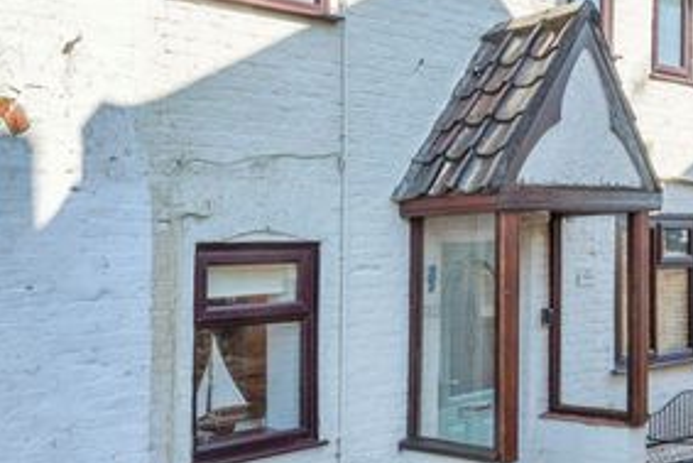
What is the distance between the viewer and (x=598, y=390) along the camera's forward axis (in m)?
10.2

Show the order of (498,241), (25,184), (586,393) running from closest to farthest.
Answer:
(25,184), (498,241), (586,393)

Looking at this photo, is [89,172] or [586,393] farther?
[586,393]

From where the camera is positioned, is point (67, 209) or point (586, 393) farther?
point (586, 393)

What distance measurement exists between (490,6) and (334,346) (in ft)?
11.8

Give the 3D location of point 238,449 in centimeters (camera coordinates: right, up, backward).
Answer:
(-77, -158, -743)

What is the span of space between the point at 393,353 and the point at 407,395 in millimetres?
393

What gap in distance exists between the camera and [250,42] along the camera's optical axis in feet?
24.1

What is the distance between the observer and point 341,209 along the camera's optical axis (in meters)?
7.99

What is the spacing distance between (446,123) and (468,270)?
1.31 meters

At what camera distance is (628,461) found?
29.5 feet

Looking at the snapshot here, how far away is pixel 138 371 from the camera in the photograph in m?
6.92

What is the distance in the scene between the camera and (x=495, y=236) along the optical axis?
7.97 meters

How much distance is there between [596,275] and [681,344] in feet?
6.79

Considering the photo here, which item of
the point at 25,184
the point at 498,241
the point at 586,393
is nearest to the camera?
the point at 25,184

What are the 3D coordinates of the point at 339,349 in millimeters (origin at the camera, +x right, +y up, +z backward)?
(-45, -927, -7994)

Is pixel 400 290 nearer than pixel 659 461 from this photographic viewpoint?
Yes

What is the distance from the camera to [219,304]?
24.3ft

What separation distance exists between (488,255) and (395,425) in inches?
64.0

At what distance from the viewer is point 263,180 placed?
7.48 metres

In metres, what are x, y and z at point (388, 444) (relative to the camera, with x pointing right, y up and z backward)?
(0.36, -1.76, -8.37)

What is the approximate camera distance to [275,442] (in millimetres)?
7628

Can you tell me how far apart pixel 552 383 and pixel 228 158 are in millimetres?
4374
